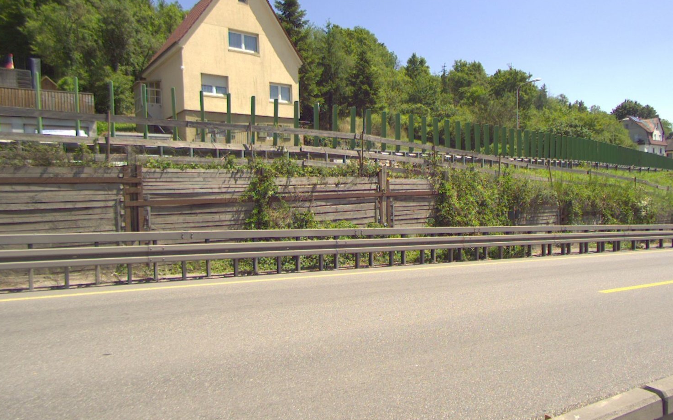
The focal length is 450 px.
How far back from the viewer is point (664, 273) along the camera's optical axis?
32.4 feet

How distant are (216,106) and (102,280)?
19.0 meters

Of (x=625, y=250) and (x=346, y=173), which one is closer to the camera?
(x=346, y=173)

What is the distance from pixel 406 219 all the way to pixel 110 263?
773 centimetres

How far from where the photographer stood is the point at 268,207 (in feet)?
35.2

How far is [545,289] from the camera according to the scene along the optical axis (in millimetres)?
7847

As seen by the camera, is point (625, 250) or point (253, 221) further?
point (625, 250)

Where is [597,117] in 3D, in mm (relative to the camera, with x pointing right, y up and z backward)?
(41105, 14039, -70792)

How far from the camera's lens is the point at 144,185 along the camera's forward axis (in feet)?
30.8

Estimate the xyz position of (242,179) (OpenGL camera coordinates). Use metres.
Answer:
(-2.20, 0.68, -10.46)

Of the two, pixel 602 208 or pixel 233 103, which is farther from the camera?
pixel 233 103

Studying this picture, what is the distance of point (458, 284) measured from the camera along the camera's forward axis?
8154mm

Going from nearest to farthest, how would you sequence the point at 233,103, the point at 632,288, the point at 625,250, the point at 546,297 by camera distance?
the point at 546,297 → the point at 632,288 → the point at 625,250 → the point at 233,103

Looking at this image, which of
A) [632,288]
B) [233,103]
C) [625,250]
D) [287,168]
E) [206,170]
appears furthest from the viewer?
[233,103]

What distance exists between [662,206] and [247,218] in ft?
69.4

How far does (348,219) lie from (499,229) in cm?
613

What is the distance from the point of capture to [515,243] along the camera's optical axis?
15177 millimetres

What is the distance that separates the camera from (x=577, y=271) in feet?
32.7

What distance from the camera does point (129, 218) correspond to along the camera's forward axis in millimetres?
9385

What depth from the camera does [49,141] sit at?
8.54 meters

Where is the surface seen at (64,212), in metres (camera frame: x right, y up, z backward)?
(-5.27, -0.04, -8.68)

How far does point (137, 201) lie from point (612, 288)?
9.30 m

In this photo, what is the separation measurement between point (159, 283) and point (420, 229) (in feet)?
21.6
